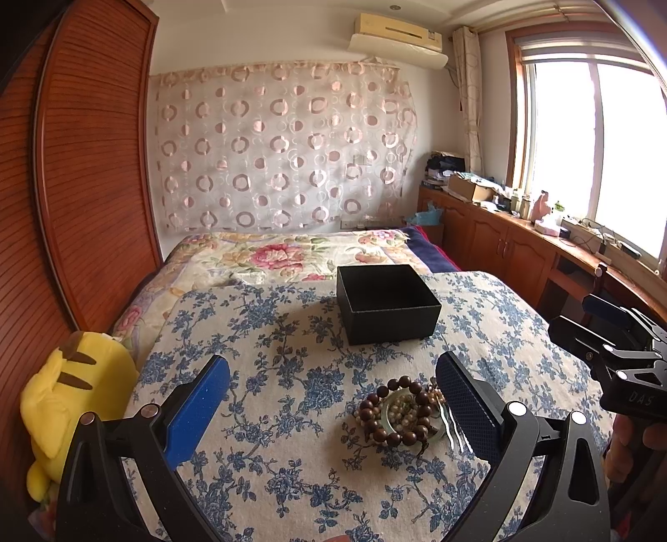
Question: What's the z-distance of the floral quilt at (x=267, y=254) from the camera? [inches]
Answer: 50.5 in or so.

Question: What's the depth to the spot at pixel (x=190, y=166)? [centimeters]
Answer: About 174.0 cm.

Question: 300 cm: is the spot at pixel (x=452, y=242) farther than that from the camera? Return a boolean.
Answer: false

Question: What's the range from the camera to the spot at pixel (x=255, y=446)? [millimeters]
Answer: Roughly 207 mm.

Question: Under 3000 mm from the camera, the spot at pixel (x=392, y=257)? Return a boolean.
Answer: true

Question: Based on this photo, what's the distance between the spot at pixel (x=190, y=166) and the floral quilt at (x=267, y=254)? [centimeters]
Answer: Approximately 128.1 cm.

